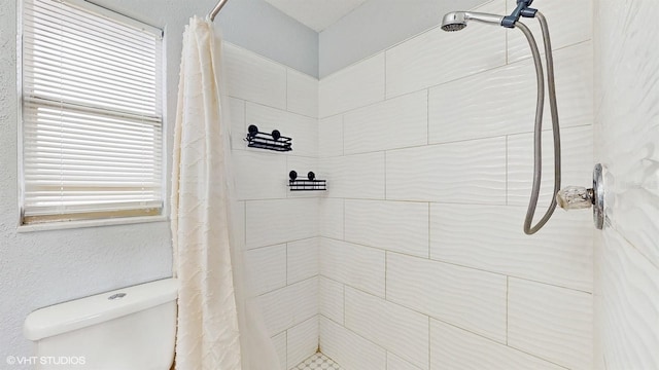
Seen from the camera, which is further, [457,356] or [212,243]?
[457,356]

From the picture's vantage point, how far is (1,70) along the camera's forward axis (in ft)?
2.70

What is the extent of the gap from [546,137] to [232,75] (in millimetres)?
1379

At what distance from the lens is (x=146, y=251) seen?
3.58 feet

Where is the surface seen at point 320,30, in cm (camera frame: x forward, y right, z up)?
(173, -6, 101)

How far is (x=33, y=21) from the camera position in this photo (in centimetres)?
89

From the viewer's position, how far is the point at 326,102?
1.68 meters

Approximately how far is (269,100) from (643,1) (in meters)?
1.45

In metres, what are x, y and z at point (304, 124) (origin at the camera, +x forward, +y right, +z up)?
(1.66, -0.16, 0.38)

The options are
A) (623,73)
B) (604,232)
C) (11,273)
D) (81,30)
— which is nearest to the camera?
(623,73)

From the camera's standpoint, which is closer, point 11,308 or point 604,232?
point 604,232

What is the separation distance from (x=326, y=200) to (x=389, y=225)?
0.48 metres

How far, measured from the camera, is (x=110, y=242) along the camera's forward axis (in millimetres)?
1012

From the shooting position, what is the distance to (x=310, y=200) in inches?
66.5

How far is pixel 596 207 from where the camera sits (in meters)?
0.52

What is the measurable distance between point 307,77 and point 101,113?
42.4 inches

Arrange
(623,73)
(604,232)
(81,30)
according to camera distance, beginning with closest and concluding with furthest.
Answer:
1. (623,73)
2. (604,232)
3. (81,30)

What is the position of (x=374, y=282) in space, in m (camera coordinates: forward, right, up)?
(1.42, 0.24, -0.53)

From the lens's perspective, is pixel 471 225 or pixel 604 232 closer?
pixel 604 232

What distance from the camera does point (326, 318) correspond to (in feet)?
5.49

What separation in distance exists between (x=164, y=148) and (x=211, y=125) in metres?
0.35

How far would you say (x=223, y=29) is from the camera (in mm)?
1337

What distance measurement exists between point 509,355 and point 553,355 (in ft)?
0.45
